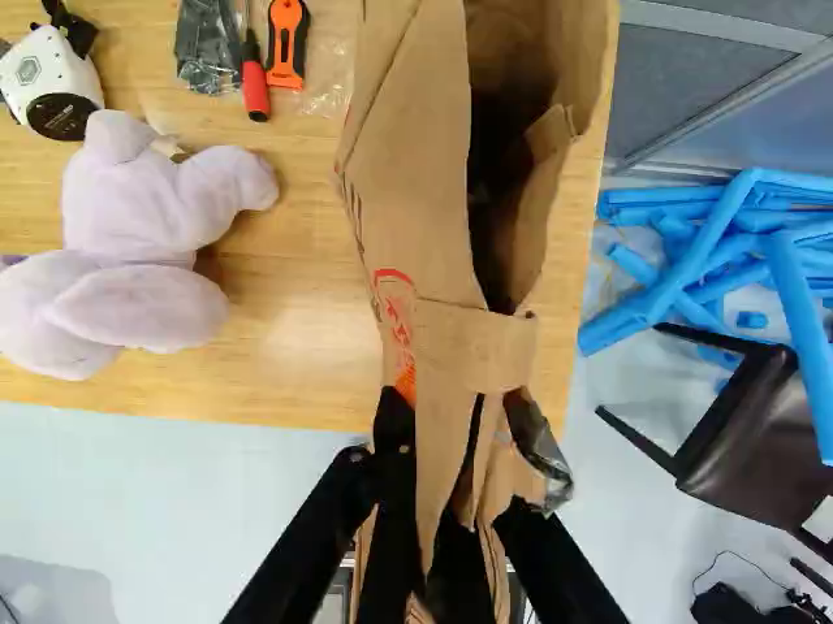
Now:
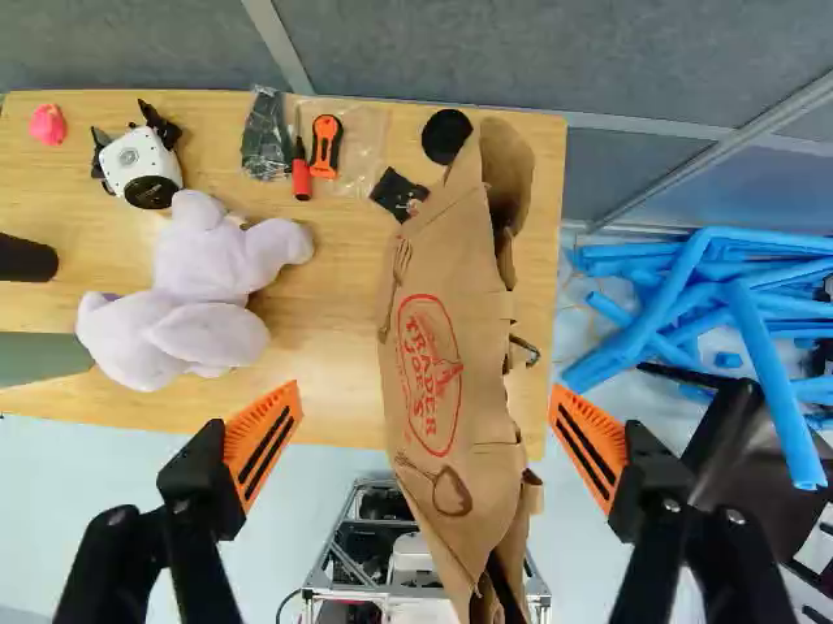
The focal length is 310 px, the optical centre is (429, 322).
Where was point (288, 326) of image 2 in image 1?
[256, 292]
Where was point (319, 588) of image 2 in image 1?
hidden
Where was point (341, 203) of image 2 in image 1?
[312, 125]
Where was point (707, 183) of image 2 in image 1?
[769, 112]
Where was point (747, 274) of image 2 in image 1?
[790, 226]
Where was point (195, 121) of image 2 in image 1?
[118, 17]
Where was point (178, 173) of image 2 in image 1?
[98, 89]
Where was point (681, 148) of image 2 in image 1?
[753, 62]
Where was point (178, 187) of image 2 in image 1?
[98, 109]
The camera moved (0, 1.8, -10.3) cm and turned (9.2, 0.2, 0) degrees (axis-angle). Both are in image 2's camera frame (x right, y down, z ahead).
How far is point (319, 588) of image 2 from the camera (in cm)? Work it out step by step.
Same point in image 1: hidden, so can't triangulate
Depth by eye ≈ 67.2 cm
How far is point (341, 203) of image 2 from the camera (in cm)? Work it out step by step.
Same point in image 1: (312, 125)
Lens distortion: small
Corrected for the turn = (312, 125) rotated by (-9.2, -0.2, 0) degrees = (320, 189)
Parallax in x = 320 - 341 = -21 px
Pixels from centre = 320 - 429 = -109 px
Depth = (focal length · move right - pixels from centre · move ahead) / parallax = (310 · 0 - (-109) · (-10.3)) / (-21) = (0 - 1122.7) / (-21) = -1122.7 / (-21) = 53.5 cm
